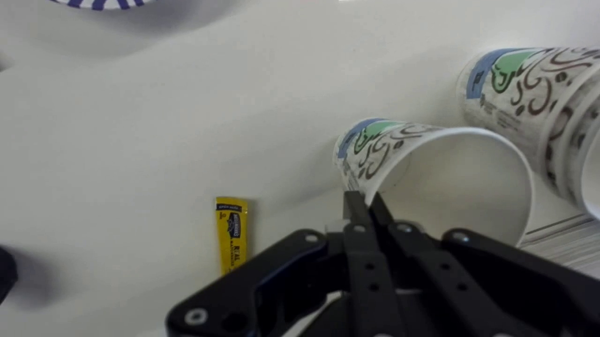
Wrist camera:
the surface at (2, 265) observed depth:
27 centimeters
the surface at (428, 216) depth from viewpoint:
26 centimeters
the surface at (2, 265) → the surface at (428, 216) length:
33 centimeters
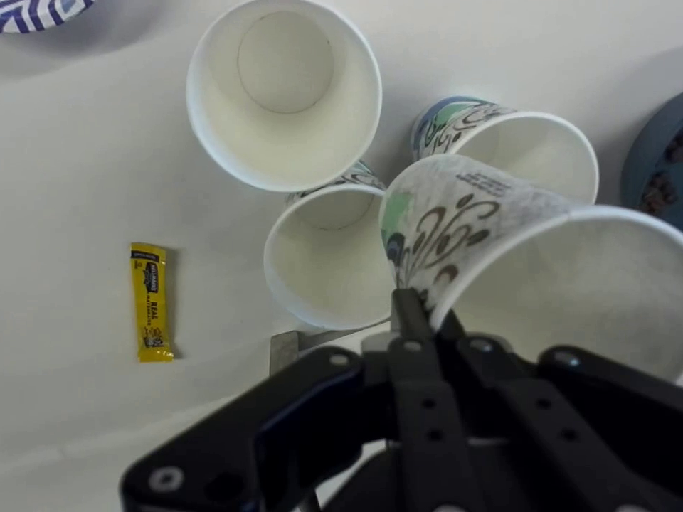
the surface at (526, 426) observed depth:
9 centimeters
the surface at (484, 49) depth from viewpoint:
34 centimeters
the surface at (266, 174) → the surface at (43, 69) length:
18 centimeters
